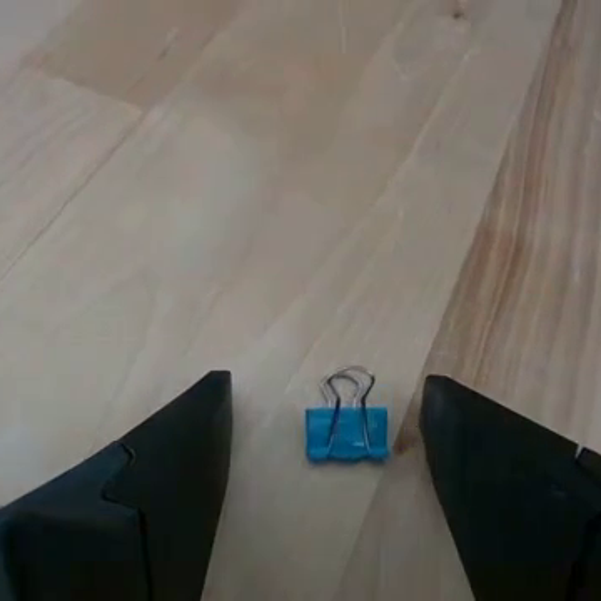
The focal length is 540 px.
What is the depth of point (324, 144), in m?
0.141
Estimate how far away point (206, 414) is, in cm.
8.5
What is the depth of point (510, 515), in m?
0.071
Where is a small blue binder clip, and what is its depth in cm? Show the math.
Location: (344, 428)
Edge pixels: (344, 368), (347, 460)
Span in pixels = √((347 − 344)² + (460 − 368)²) = 92 px
Actual span ≈ 1.9 cm
Depth = focal length × actual span ÷ span in pixels = 540 × 1.9 ÷ 92 = 11.2 cm
